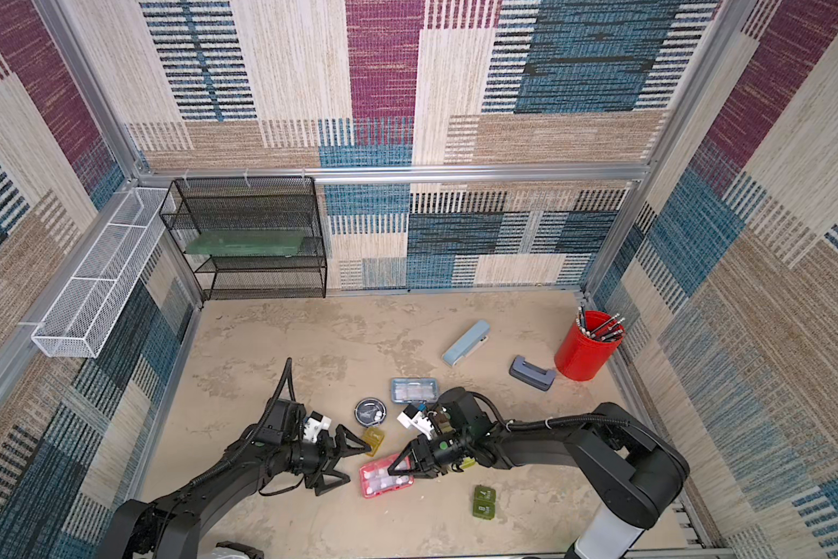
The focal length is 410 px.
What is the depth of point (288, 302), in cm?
122.2
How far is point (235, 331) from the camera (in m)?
1.157
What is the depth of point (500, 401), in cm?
100.8
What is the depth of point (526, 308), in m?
1.193
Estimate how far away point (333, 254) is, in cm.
117.0
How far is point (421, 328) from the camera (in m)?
1.153
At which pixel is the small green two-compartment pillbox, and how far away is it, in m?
(483, 506), 0.821 m
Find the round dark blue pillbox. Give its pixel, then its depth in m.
(370, 412), 0.972 m
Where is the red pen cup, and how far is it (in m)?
(592, 341), 0.917 m
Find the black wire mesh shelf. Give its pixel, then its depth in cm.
(253, 238), 110.0 cm
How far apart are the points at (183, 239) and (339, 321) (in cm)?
47.5
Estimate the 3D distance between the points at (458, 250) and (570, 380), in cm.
46.1
